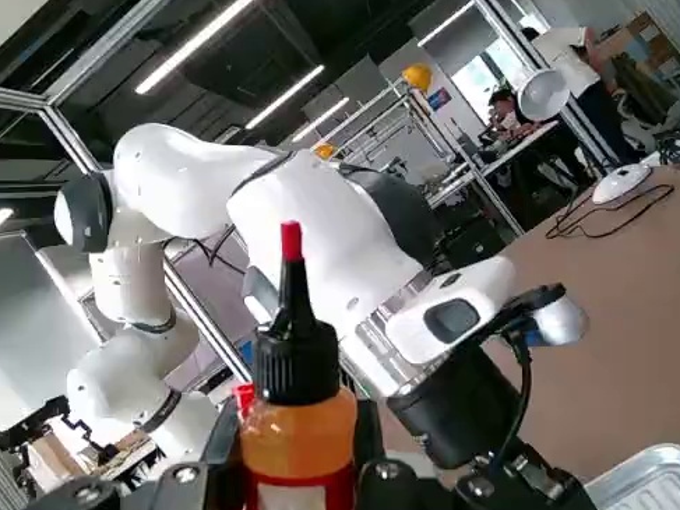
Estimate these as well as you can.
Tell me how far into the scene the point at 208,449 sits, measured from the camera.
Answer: About 12.6 centimetres
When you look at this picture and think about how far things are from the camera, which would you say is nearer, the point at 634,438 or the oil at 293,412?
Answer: The oil at 293,412
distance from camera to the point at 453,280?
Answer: About 35.3 centimetres
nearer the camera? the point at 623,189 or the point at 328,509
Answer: The point at 328,509
